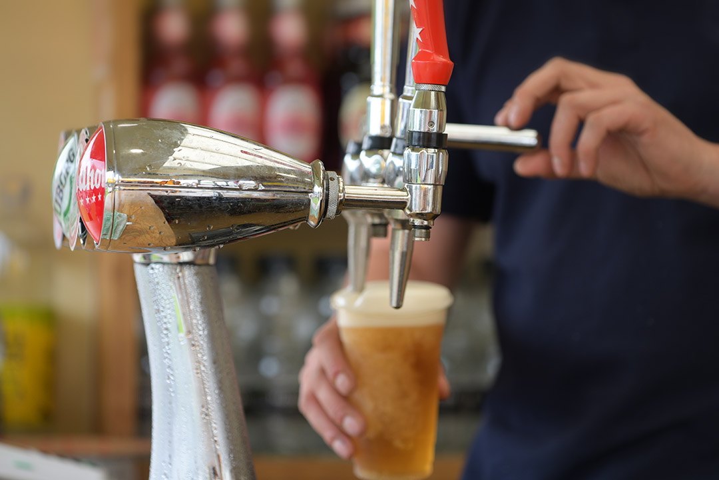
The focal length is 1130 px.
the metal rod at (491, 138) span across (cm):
2.0
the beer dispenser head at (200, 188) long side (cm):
24.0
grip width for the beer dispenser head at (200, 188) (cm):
8.2
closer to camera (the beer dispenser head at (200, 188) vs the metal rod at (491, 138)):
beer dispenser head
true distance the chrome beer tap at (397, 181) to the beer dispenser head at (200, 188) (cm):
15.7
